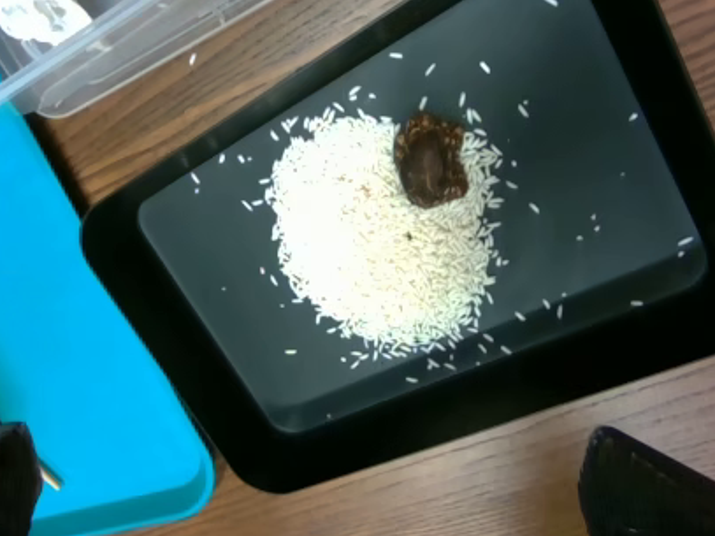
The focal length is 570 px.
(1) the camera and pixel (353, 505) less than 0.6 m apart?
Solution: Yes.
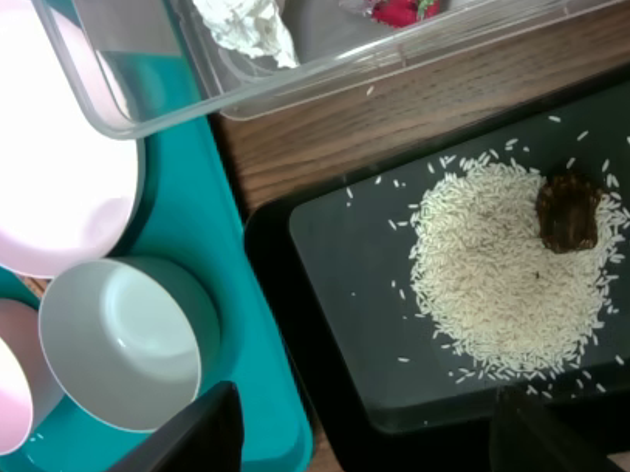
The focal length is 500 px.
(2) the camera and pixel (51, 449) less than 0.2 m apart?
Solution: No.
